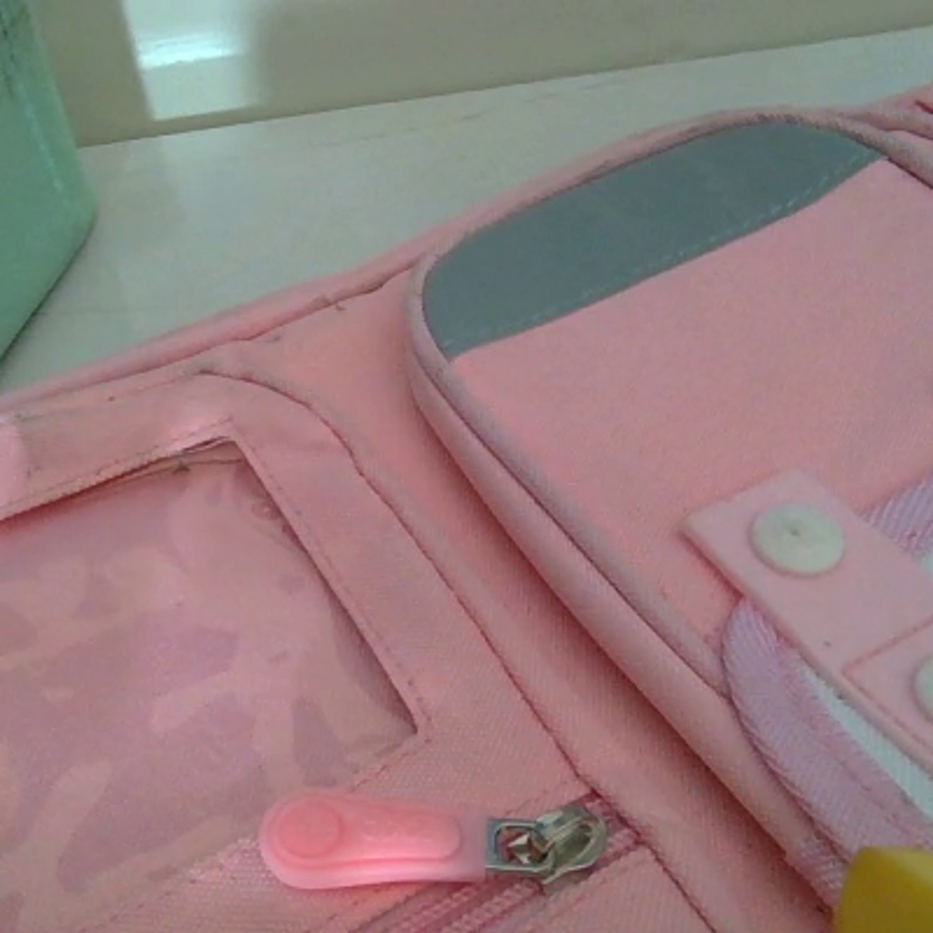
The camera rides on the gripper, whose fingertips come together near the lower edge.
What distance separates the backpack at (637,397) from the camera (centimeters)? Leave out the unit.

17.1

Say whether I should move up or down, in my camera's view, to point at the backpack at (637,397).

up

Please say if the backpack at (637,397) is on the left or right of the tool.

right

